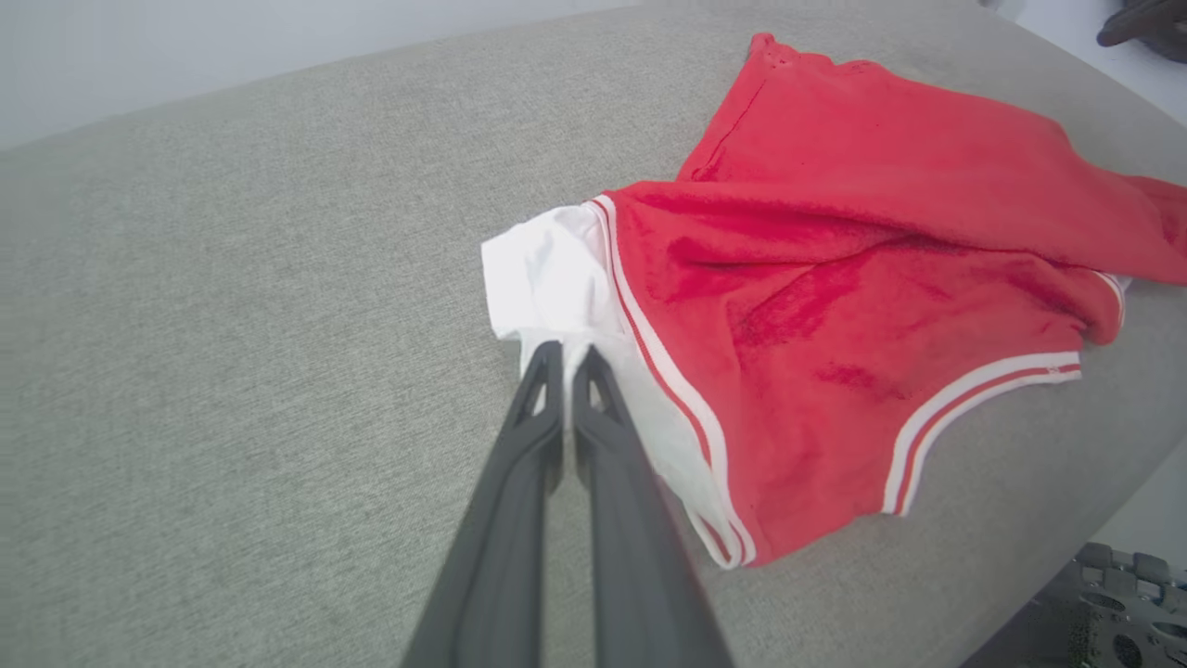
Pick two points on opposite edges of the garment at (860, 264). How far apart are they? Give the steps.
Physical size ≈ 23.2 cm
Edge pixels: (725, 99), (975, 405)
Apparent size = √((975 − 725)² + (405 − 99)²) = 395 px
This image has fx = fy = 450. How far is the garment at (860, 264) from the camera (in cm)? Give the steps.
Distance = focal length × physical size / apparent size = 450 × 23.2 / 395 = 26.4 cm
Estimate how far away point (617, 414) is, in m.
0.08
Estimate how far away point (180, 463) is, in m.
0.17
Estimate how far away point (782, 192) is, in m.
0.23
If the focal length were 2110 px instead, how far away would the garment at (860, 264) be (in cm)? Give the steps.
Distance = focal length × physical size / apparent size = 2110 × 23.2 / 395 = 123.9 cm
